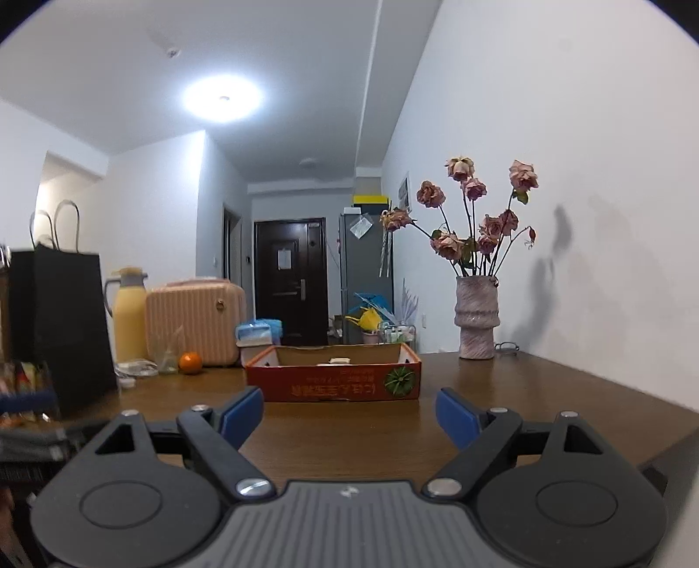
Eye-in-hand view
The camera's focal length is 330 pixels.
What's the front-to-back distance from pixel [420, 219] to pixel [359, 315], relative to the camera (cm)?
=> ~109 cm.
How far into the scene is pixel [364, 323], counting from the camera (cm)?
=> ~305 cm.
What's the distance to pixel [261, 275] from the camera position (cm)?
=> ~502 cm.
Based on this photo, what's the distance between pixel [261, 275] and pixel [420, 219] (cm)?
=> ~342 cm.
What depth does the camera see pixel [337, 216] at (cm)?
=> ~502 cm.
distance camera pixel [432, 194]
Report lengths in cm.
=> ~76 cm.
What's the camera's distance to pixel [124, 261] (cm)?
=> ~277 cm.
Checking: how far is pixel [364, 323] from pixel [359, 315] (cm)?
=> ~25 cm.
